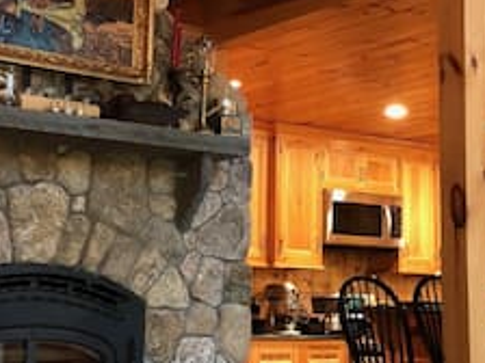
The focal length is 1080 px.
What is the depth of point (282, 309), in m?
7.20
